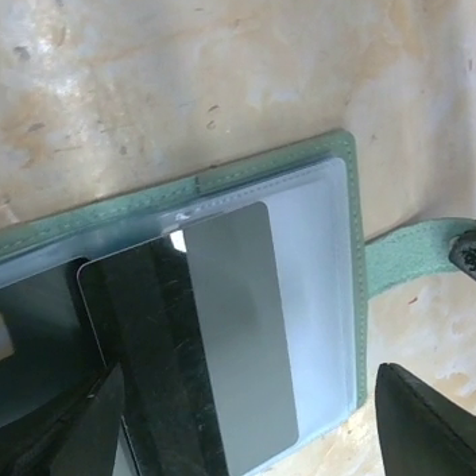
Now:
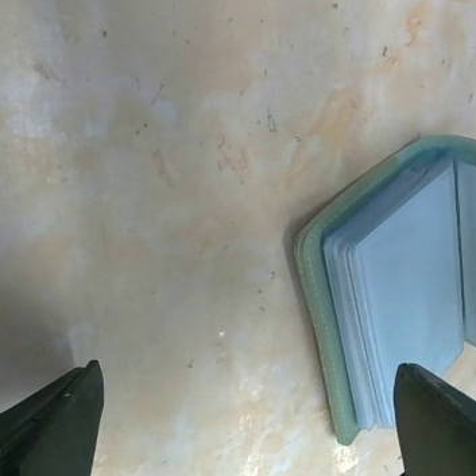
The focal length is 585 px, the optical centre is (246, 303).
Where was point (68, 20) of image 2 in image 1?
out of view
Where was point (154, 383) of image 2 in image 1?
out of view
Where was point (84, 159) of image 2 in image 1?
out of view
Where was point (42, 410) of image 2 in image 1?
on the gripper
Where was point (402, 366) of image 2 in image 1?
on the gripper
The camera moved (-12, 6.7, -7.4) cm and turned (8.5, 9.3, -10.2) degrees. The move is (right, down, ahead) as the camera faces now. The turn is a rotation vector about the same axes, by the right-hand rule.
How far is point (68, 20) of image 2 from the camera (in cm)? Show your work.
Same point in image 1: out of view, so can't triangulate
Depth by eye ≈ 12.4 cm
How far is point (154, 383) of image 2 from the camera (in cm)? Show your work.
Same point in image 1: out of view, so can't triangulate
Depth by eye ≈ 17.1 cm
